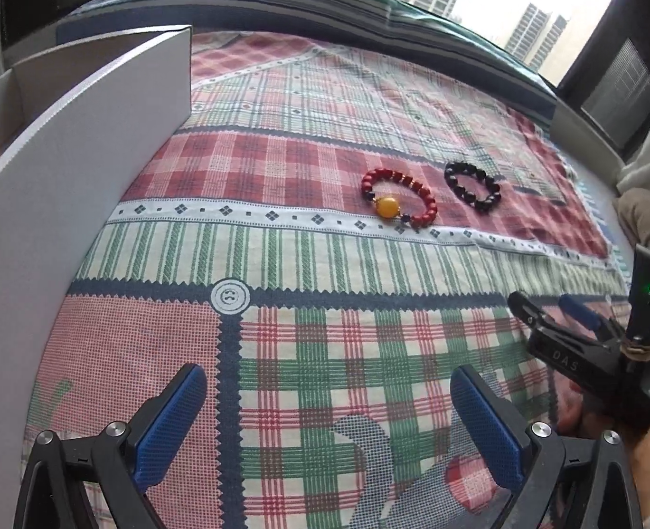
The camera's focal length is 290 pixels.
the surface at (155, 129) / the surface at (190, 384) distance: 21.3 centimeters
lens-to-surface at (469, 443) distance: 14.7 centimeters
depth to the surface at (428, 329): 18.5 centimeters
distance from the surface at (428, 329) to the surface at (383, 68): 45.4 centimeters
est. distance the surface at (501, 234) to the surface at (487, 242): 4.2 centimeters
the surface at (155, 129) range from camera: 19.9 centimeters
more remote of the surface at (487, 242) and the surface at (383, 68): The surface at (383, 68)
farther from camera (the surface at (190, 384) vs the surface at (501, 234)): The surface at (501, 234)
